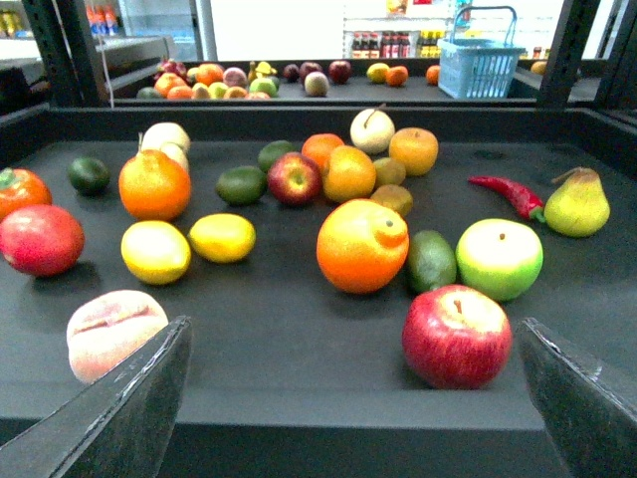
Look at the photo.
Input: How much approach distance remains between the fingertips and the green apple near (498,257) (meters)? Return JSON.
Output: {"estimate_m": 0.25}
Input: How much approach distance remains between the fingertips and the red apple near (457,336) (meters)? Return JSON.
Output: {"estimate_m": 0.14}
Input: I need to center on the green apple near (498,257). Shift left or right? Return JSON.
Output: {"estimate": "right"}
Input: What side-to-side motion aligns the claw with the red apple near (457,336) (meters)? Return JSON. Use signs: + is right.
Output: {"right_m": 0.09}
